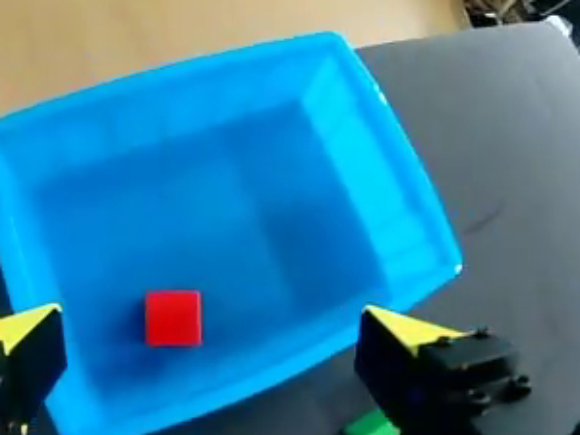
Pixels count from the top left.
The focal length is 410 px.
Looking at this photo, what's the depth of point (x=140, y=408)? 21.0 cm.
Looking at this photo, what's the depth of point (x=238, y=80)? 23.1 cm.
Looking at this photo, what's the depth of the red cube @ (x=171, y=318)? 20.1 cm.
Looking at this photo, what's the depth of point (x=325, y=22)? 129.3 cm.
